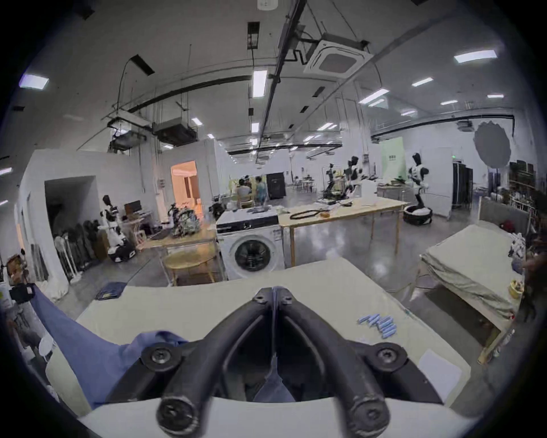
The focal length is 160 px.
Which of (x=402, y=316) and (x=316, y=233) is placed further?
(x=316, y=233)

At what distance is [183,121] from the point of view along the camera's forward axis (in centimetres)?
410.4

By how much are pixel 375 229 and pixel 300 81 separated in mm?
6389

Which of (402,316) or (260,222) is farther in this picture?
(260,222)

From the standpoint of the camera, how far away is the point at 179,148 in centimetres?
533.6

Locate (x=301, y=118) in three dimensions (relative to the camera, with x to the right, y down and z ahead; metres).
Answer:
(1.624, -5.915, 8.256)

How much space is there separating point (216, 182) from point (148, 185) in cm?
269.1

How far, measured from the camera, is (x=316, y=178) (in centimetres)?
757.8

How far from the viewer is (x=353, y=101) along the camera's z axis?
16.339 ft

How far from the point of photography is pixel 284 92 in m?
6.049

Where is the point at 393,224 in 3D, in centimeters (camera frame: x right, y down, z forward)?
(262.0, 11.3, 291.6)

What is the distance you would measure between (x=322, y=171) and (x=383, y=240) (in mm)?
5694

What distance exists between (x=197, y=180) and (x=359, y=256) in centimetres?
592.5

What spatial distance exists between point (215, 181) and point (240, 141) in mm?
3630

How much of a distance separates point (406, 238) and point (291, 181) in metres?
6.516

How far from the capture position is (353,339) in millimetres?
465

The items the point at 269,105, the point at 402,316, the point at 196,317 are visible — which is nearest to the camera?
the point at 402,316

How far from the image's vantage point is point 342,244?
259.9 centimetres

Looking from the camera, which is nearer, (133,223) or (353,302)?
(353,302)

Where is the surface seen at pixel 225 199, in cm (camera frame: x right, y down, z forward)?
(-179.7, -73.6, 589.1)

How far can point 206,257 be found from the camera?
5.581ft

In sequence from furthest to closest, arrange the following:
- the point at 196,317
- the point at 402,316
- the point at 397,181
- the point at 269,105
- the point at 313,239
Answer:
the point at 269,105 → the point at 397,181 → the point at 313,239 → the point at 196,317 → the point at 402,316

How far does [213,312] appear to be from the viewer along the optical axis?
71.8cm
